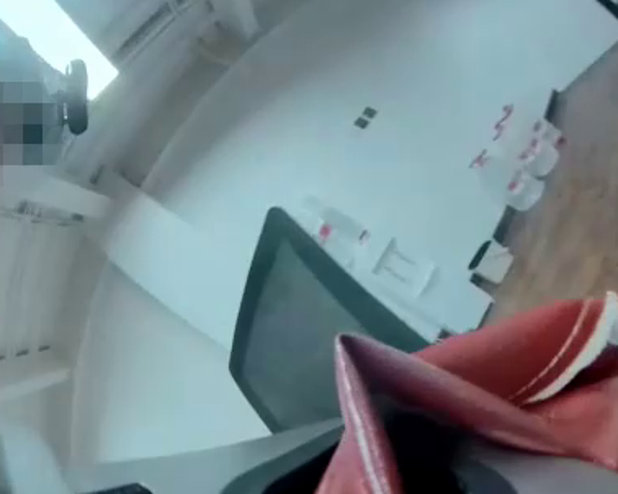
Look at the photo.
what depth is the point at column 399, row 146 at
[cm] About 167.1 cm from the camera.
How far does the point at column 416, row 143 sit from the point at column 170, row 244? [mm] About 1811 mm apart.
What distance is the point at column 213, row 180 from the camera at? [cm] The depth is 186.7 cm.
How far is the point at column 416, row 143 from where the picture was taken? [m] Approximately 1.652 m.
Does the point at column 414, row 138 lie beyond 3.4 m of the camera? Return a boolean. false
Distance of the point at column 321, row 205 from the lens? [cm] Depth: 171.3 cm.
